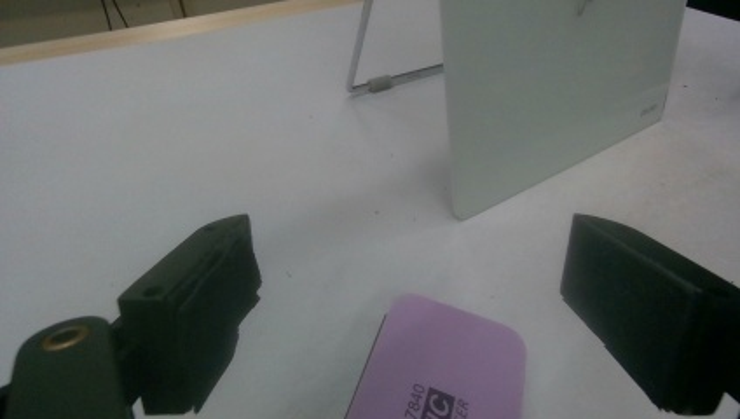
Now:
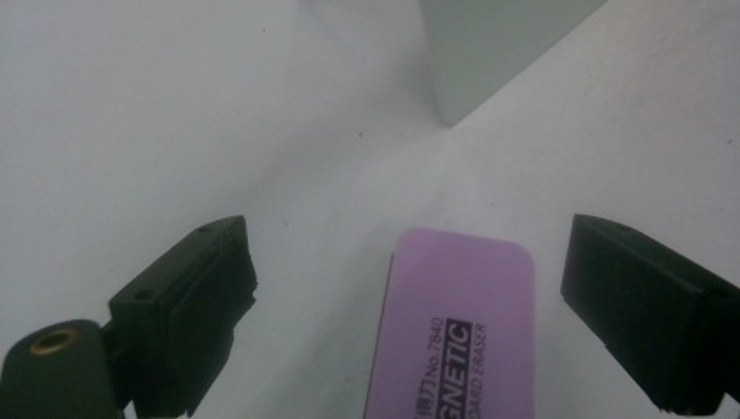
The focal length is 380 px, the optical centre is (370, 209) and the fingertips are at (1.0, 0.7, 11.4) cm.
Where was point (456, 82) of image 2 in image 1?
[470, 181]
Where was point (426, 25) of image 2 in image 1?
[450, 124]
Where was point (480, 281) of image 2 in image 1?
[469, 357]
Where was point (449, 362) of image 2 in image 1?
out of view
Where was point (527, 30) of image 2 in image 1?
[541, 151]
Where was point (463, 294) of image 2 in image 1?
[450, 366]
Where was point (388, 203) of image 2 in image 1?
[389, 276]
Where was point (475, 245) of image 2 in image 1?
[469, 320]
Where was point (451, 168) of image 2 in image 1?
[455, 257]
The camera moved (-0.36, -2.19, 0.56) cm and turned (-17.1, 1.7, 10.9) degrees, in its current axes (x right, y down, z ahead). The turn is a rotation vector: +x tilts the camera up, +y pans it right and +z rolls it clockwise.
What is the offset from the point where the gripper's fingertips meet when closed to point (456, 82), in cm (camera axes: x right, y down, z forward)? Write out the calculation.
In image 1: (470, 181)
Lens distortion: small
With the camera's turn undone = (470, 181) rotated by (17.1, -1.7, -10.9) degrees = (446, 43)
Shift in y = 43 − 82 = -39 px
Pixels from centre = 43 − 209 = -166 px
Depth = (focal length × move down − pixels from centre × move ahead) / shift = (380 × (-2.19) − (-166) × 0.56) / (-39) = (-832.2 − (-92.96)) / (-39) = -739.24 / (-39) = 19.0 cm
Right of the camera = (x − centre x) × depth / focal length = (456 − 370) × 19.0 / 380 = 4.3 cm
Down from the camera = (y − centre y) × depth / focal length = (82 − 209) × 19.0 / 380 = -6.3 cm
From the fingertips = (right, down, depth) − fingertips = (4.3, -6.3, 19.0) − (1.0, 0.7, 11.4) = (3.3, -7.0, 7.6) cm
Between the fingers? no
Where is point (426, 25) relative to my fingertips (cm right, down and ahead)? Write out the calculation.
In image 1: (450, 124)
Lens distortion: small
With the camera's turn undone = (450, 124) rotated by (17.1, -1.7, -10.9) degrees = (416, -21)
Shift in y = -21 − 25 = -46 px
Pixels from centre = -21 − 209 = -230 px
Depth = (focal length × move down − pixels from centre × move ahead) / shift = (380 × (-2.19) − (-230) × 0.56) / (-46) = (-832.2 − (-128.8)) / (-46) = -703.4 / (-46) = 15.3 cm
Right of the camera = (x − centre x) × depth / focal length = (426 − 370) × 15.3 / 380 = 2.3 cm
Down from the camera = (y − centre y) × depth / focal length = (25 − 209) × 15.3 / 380 = -7.4 cm
From the fingertips = (right, down, depth) − fingertips = (2.3, -7.4, 15.3) − (1.0, 0.7, 11.4) = (1.3, -8.1, 3.9) cm
Between the fingers? no
